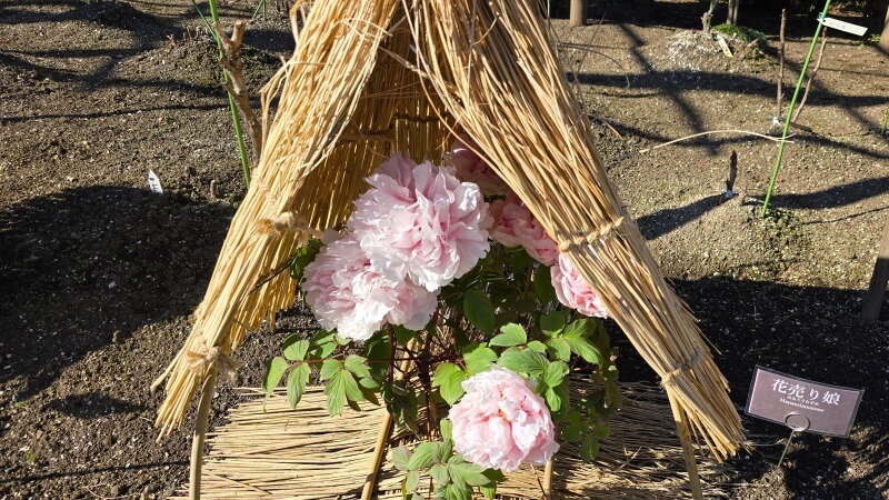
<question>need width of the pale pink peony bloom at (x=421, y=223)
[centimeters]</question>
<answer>15.7 centimetres.</answer>
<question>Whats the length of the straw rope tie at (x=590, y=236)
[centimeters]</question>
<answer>7.6 centimetres.</answer>
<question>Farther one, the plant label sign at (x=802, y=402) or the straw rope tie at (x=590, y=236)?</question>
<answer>The plant label sign.</answer>
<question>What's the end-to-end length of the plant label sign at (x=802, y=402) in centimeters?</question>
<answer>17.1 centimetres.</answer>
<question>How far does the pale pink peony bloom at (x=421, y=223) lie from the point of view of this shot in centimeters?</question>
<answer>115.2 centimetres.</answer>
